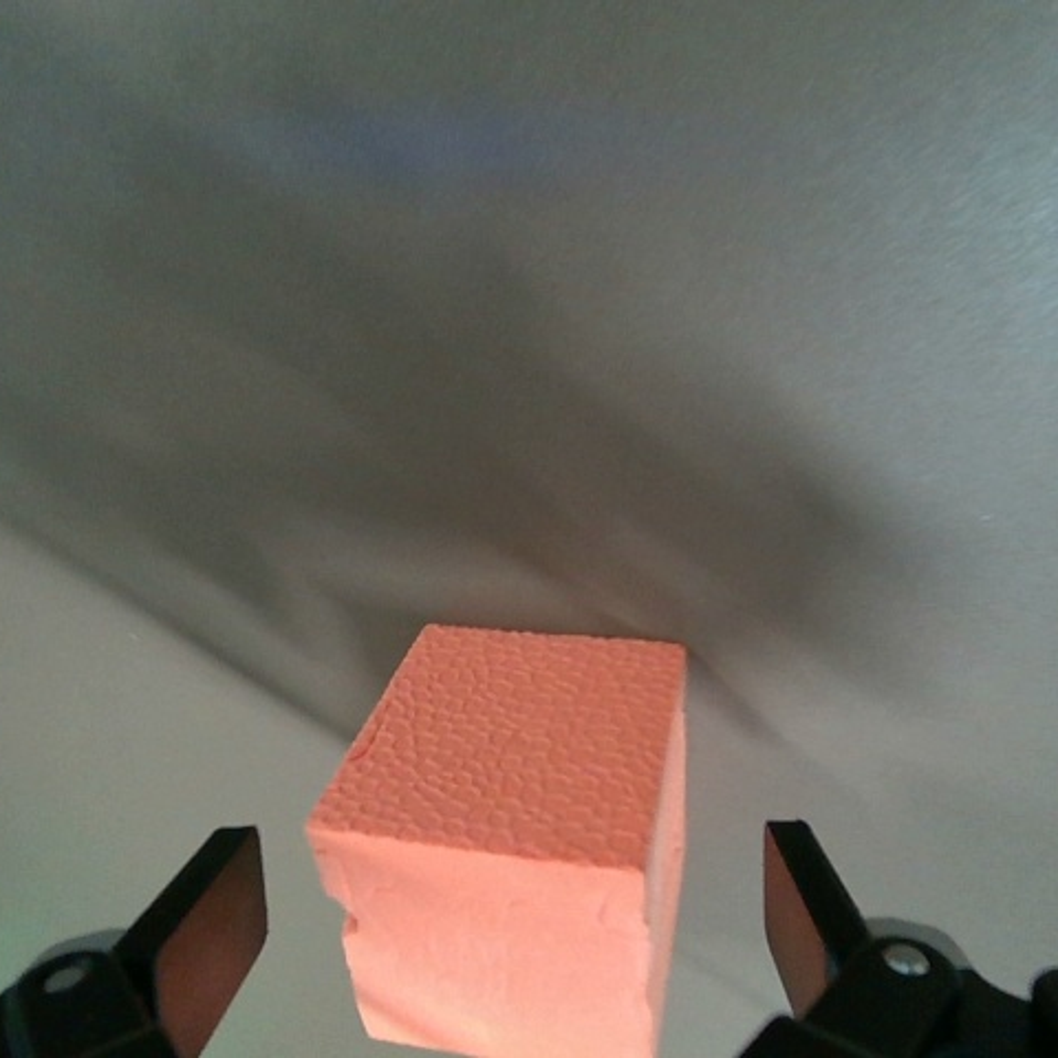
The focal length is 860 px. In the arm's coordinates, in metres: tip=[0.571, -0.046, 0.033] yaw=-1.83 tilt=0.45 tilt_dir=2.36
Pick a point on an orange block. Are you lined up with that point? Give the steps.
Orange block: pixel (512, 849)
Spot straight below the gripper: (515, 842)
Gap right in the picture: about 0.007 m
Gap up in the picture: about 0.026 m
Picture right, in the arm's axes = (cos(yaw), sin(yaw)) = (cos(-1.83), sin(-1.83)) = (-0.256, -0.967)
Picture up, in the arm's axes = (-sin(yaw), cos(yaw)) = (0.967, -0.256)
Move = gap right * picture right + gap up * picture up = 0.007 * (-0.256, -0.967) + 0.026 * (0.967, -0.256) = (0.023, -0.013) m
Target = tip + move = (0.571, -0.046) + (0.023, -0.013) = (0.594, -0.059) m
Length of the move = sqrt(0.023^2 + (-0.013)^2) = 0.026 m
Lined up (within 0.02 m)? 0.026 >= 0.02, so no
